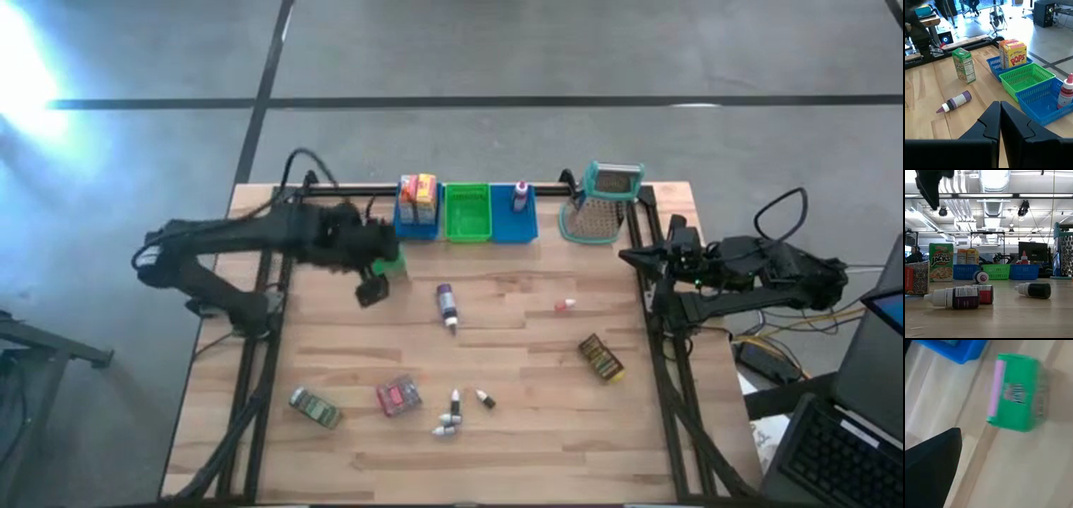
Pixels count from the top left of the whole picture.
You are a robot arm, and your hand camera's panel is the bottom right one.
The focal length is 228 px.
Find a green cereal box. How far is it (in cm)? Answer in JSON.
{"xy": [1017, 401], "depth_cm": 21.7}
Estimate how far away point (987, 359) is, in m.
0.35
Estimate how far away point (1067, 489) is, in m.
0.32
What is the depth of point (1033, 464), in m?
0.34
